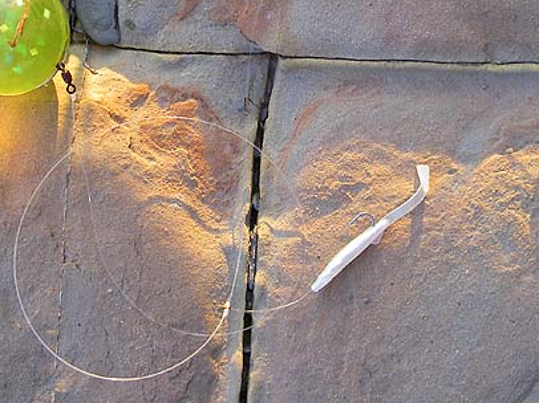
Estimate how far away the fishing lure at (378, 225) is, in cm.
46.2
